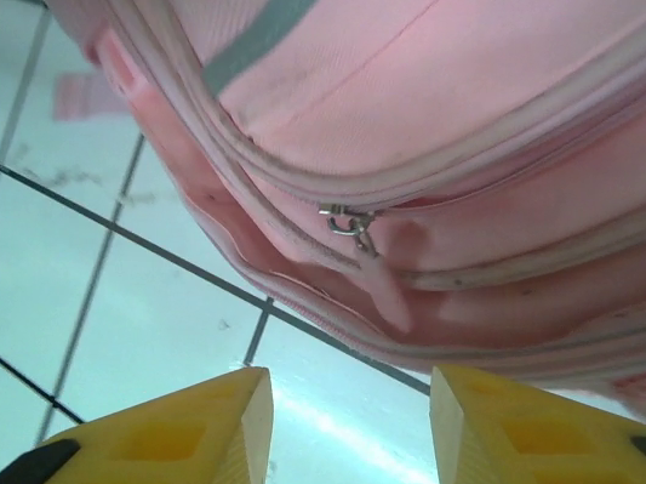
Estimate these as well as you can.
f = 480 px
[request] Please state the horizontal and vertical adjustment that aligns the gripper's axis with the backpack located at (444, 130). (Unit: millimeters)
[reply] 19 mm to the right, then 43 mm up
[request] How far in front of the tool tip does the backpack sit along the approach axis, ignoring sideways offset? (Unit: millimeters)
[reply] 29 mm
